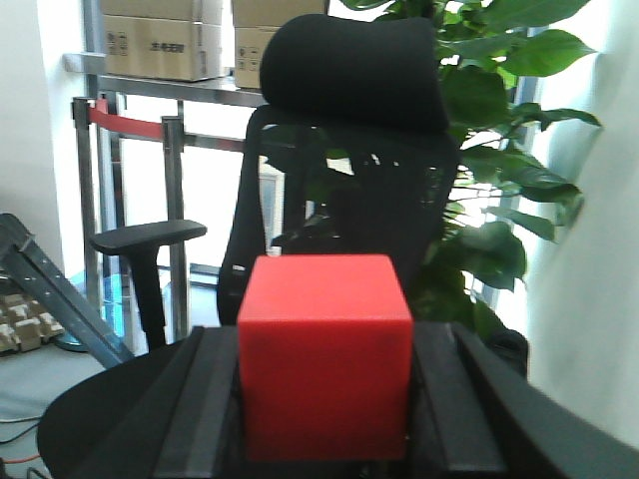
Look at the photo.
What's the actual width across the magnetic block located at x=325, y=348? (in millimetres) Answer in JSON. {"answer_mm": 32}
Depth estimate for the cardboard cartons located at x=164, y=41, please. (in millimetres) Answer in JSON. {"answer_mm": 1359}
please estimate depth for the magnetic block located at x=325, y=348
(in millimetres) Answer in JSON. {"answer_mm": 88}
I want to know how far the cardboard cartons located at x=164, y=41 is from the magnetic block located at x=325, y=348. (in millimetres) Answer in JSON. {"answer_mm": 1438}
